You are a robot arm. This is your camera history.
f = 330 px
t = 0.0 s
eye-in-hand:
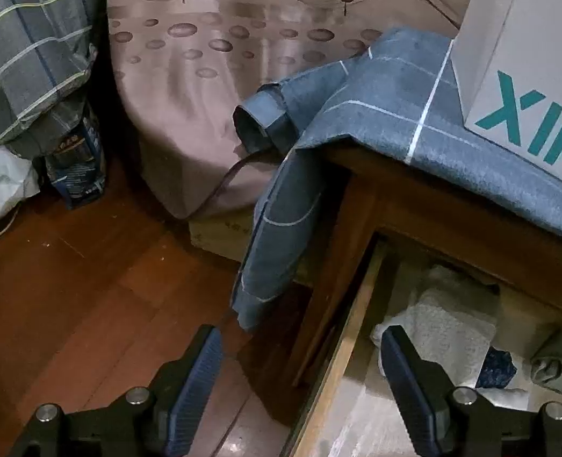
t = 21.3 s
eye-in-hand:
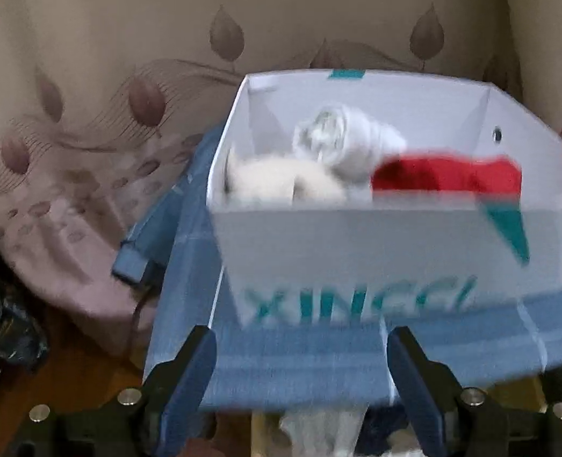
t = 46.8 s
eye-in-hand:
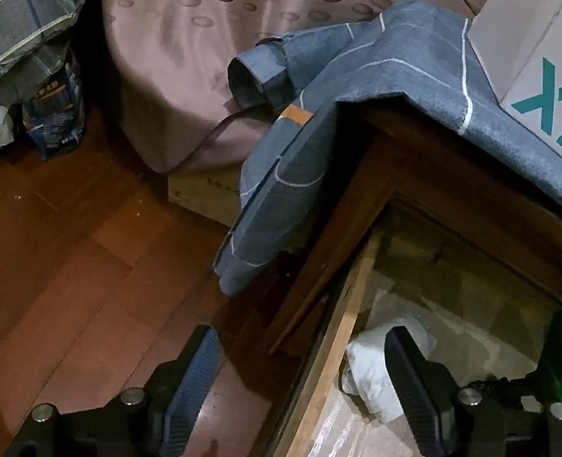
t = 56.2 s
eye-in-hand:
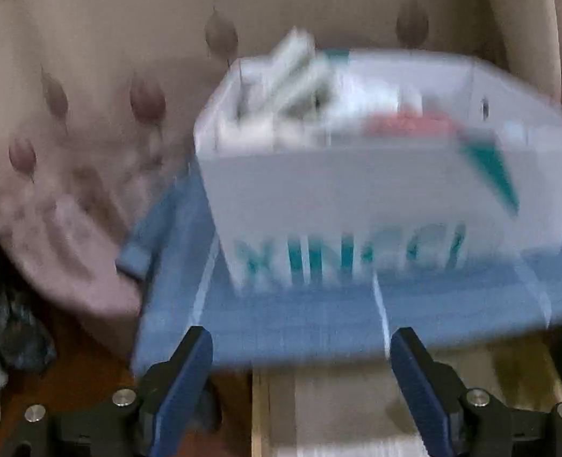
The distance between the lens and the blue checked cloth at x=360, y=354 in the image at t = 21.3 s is 20.9 centimetres.
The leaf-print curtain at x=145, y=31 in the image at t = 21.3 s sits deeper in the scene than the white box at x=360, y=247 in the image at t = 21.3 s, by 21.8 centimetres.
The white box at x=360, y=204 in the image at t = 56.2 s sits 19.1 centimetres from the camera.
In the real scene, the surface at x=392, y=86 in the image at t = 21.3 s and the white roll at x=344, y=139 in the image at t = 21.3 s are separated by 17.8 centimetres, point to point.
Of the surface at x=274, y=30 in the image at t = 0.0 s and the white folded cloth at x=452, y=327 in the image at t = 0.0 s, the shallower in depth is the white folded cloth at x=452, y=327 in the image at t = 0.0 s.
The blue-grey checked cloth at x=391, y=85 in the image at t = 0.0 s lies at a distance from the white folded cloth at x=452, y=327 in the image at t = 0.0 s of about 20.1 centimetres.
